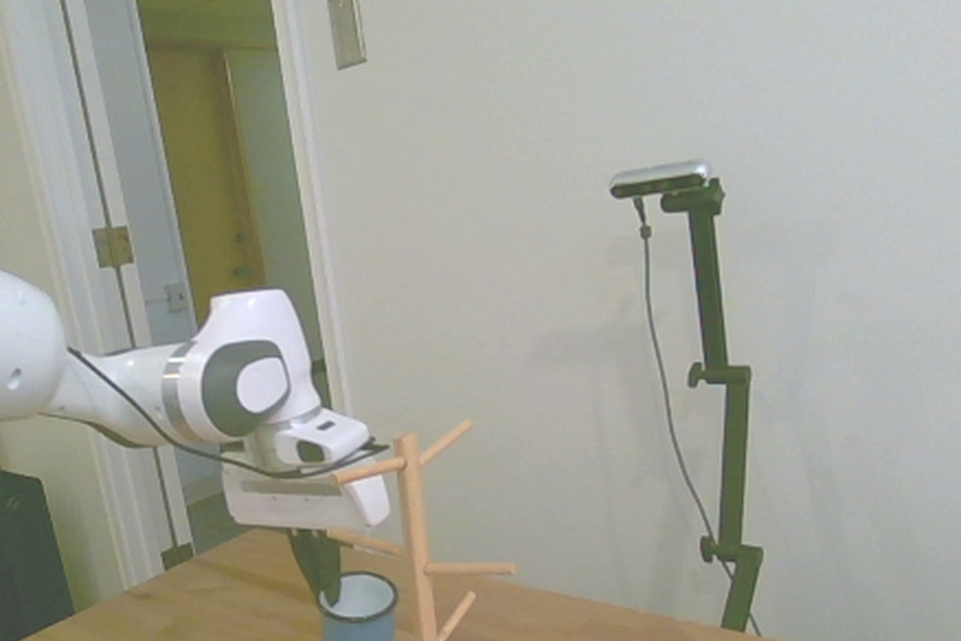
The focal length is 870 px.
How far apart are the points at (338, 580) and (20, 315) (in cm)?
48.0
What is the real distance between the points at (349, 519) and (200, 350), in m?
0.226
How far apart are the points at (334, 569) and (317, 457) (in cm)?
15.6
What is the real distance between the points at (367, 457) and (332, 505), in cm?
6.1
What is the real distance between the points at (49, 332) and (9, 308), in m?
0.033
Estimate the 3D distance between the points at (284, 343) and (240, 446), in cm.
15.5
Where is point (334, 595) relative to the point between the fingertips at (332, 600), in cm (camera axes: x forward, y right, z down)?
-1.1, 0.3, -0.7
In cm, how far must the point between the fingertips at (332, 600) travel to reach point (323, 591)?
2.1
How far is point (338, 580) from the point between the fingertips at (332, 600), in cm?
2.6
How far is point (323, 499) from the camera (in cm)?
87.3
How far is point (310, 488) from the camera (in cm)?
88.2
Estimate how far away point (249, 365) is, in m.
0.767
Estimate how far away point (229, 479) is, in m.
0.943
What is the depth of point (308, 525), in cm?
91.1
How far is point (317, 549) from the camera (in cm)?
91.7
